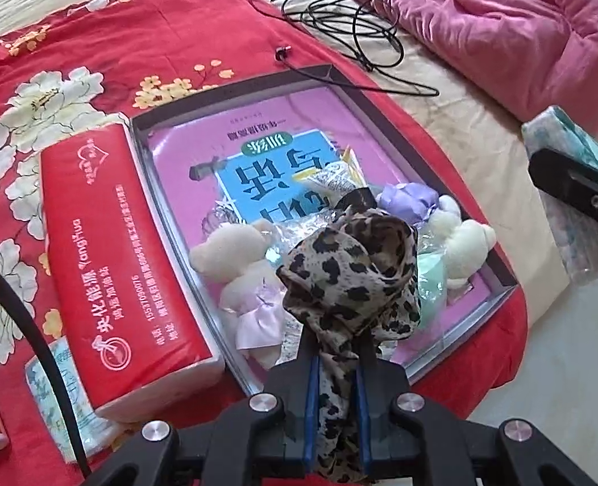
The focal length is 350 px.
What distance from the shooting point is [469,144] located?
1.239 feet

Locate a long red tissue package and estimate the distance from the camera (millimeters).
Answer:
(115, 257), 169 millimeters

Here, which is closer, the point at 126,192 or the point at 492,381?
the point at 126,192

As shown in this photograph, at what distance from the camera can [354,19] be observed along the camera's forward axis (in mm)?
505

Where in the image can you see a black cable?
(342, 18)

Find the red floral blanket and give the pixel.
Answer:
(1, 86)

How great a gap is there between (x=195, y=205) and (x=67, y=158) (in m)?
0.12

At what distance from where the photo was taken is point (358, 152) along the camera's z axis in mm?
334

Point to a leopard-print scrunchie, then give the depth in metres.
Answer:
(353, 268), 0.103 metres

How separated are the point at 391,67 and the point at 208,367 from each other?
17.74 inches

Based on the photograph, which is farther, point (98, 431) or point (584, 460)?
point (584, 460)

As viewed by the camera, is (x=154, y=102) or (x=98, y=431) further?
(x=154, y=102)

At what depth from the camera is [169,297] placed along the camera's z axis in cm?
16.7

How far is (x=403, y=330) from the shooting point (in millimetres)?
115

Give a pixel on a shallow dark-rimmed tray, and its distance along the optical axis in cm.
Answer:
(406, 157), 31.8 cm

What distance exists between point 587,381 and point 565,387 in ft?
0.41

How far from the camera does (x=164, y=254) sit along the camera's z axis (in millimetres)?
181

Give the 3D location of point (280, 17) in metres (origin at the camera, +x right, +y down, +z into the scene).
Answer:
(-0.039, -0.354, 0.470)

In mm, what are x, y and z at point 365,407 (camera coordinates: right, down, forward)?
(15, 40, 77)

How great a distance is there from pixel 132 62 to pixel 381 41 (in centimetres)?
37.0

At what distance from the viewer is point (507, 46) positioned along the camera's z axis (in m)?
0.35

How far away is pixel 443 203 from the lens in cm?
27.8
